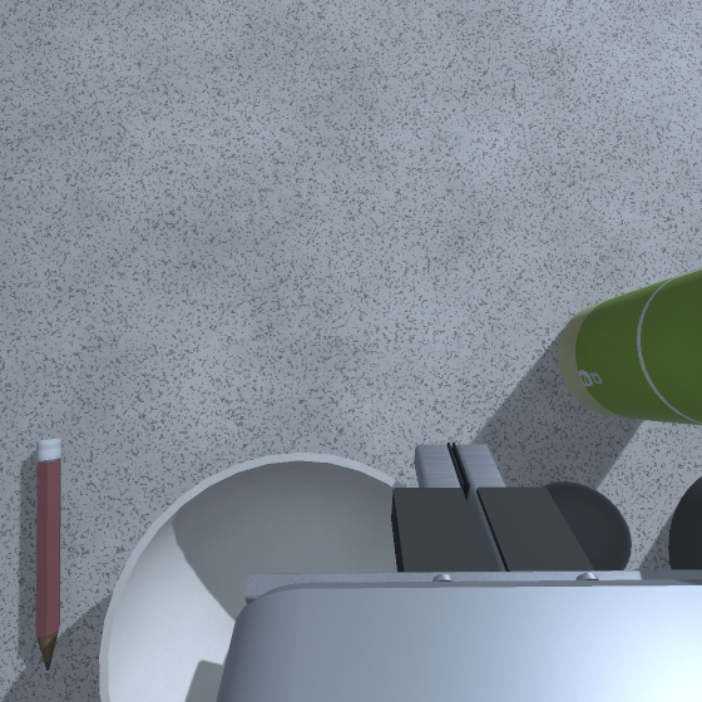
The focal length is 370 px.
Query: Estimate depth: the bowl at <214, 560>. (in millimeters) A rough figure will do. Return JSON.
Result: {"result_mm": 172}
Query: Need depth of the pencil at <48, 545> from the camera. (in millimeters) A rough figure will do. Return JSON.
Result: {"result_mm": 173}
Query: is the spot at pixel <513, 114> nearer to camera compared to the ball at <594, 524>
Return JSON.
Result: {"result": false}
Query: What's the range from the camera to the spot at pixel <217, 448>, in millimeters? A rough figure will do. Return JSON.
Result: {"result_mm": 188}
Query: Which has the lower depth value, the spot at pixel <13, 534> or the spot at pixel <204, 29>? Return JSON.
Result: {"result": "spot at pixel <13, 534>"}
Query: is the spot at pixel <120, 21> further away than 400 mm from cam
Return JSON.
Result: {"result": false}
